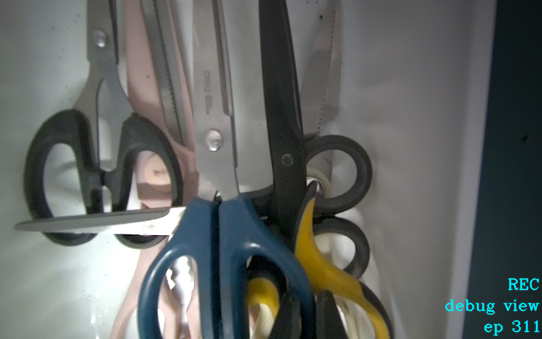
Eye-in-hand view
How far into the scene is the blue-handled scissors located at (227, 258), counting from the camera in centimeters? That's 8.9 centimetres.
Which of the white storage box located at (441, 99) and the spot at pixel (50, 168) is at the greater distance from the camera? The spot at pixel (50, 168).
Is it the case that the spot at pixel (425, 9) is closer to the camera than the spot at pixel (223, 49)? yes
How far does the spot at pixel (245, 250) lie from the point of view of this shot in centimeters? 8.9 centimetres from the camera.
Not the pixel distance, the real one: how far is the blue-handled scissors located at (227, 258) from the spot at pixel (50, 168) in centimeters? About 8.9 centimetres, straight-line.
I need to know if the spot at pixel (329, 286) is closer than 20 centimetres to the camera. yes
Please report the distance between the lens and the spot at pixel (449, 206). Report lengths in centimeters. Close to 7.1 centimetres.
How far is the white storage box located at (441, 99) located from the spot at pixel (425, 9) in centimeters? Best guess: 2.8 centimetres.
